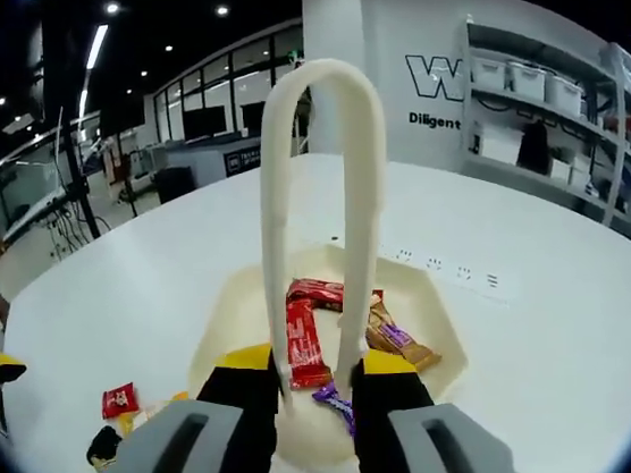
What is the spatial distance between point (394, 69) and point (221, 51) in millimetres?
3127

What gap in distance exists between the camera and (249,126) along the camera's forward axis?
334.4 cm

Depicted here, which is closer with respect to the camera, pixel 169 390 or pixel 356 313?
pixel 356 313

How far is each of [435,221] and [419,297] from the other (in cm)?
22.8

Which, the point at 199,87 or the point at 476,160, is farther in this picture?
the point at 199,87

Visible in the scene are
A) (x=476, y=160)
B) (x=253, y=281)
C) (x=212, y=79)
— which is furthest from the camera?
(x=212, y=79)

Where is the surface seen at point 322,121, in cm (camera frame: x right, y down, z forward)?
(8.2, -119.3, 229.2)

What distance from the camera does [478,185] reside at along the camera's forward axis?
0.604 meters

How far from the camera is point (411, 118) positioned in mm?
2051

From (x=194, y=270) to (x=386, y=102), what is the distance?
8.083ft

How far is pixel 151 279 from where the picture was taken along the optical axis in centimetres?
27.3

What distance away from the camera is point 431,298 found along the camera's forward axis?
0.645 ft

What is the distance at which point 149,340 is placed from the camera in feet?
0.607

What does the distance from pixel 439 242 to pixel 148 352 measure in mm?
403

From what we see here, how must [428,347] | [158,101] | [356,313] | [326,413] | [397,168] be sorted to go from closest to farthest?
[356,313]
[326,413]
[428,347]
[397,168]
[158,101]

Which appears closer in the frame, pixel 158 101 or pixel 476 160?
pixel 476 160

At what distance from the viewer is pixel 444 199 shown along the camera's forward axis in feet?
1.617

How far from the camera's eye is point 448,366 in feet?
0.457

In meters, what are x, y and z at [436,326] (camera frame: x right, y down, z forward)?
(0.103, 0.076, 0.176)

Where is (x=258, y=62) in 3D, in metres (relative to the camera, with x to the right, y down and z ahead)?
(-0.903, -2.806, 3.038)

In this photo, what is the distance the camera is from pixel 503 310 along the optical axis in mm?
199

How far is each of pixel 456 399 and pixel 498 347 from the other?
0.076 m

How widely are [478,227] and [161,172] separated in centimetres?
273.8
